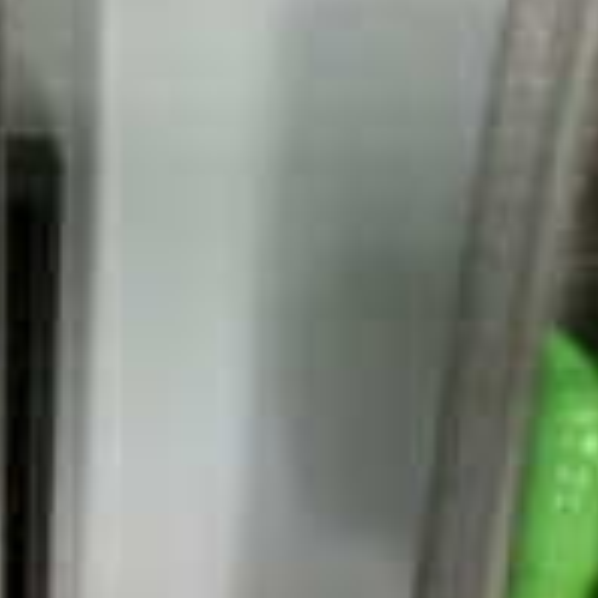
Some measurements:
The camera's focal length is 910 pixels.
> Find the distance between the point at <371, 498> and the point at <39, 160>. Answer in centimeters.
16.2
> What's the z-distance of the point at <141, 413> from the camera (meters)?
0.324
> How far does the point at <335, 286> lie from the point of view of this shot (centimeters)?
30.6
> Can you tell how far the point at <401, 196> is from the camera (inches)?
11.7
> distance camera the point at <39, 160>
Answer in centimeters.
28.6
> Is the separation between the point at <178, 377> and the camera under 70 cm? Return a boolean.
true
